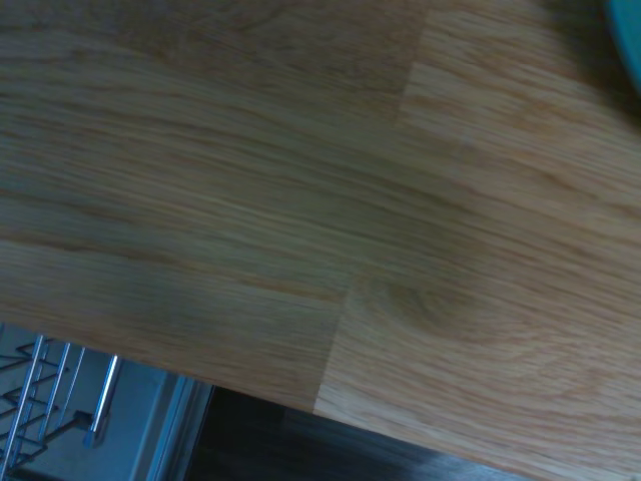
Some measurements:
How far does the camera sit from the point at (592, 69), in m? approx. 0.230 m
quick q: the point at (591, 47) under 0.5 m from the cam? yes
